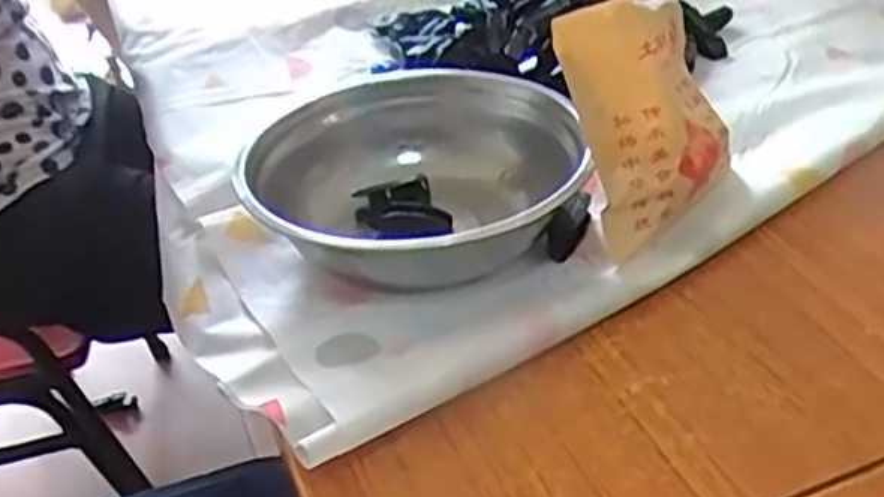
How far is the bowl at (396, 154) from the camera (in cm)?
54.8
